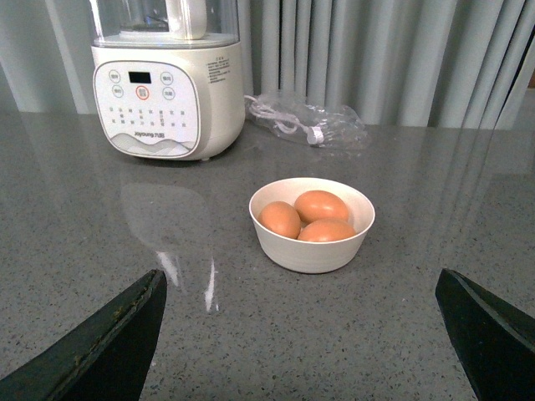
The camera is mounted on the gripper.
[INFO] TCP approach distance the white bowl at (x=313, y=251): 143 mm
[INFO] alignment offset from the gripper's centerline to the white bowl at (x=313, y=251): 29 mm right; 101 mm down
